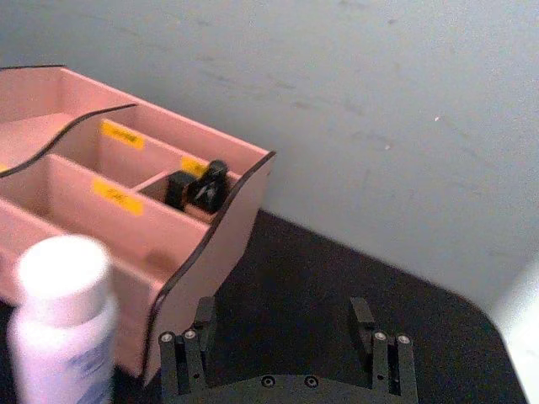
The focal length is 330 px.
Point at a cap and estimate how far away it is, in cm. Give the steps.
Location: (64, 275)
Opposite edges: (64, 236), (64, 326)
Apparent size = 326 - 236 = 90 px
Physical size ≈ 4.0 cm
Distance from the camera = focal length · physical size / apparent size = 330 · 4.0 / 90 = 14.7 cm
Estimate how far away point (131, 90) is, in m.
0.507
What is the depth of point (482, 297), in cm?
45.8
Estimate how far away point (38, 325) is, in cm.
14.2
